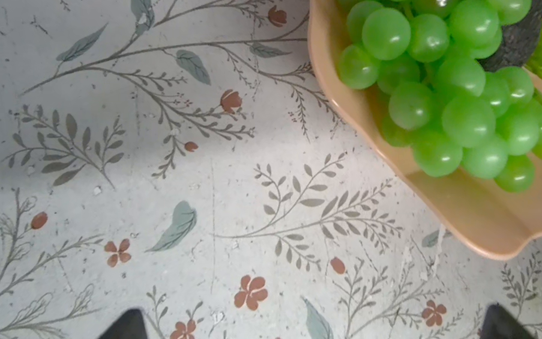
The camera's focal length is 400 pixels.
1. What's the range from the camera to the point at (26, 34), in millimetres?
208 mm
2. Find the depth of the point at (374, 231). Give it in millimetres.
232 mm
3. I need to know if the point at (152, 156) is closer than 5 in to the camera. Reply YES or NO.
NO
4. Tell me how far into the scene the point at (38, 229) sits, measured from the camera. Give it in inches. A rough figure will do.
8 in
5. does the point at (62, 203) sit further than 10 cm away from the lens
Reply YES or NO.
YES
